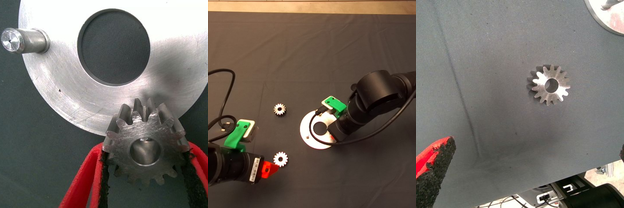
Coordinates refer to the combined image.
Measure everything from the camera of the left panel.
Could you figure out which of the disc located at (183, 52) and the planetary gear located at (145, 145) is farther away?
It's the disc.

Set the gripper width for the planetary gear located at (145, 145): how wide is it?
About 1.5 in.

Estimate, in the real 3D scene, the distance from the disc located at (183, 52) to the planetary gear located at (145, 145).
Somewhere around 2.6 in.

